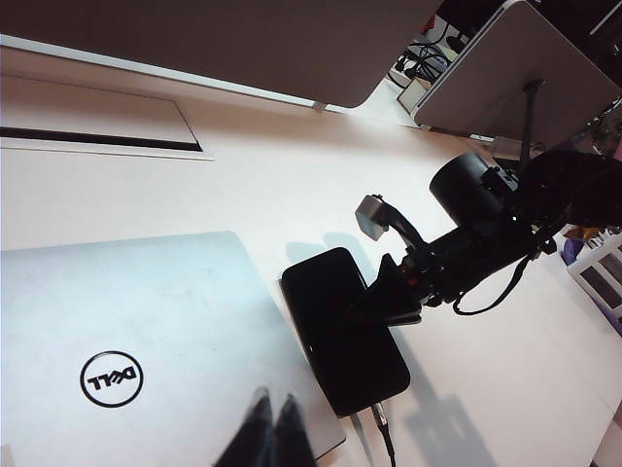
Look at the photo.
In this image, the depth of the phone @ (340, 327) is roughly 44.0 centimeters.
The distance from the camera to the point at (220, 358) is 35.7 centimeters.
Comparing how far the point at (175, 377) and the point at (347, 284) are from the camera, the farther is the point at (347, 284).
Measured from the camera, the closer of the point at (455, 128) and the point at (227, 175) is the point at (227, 175).
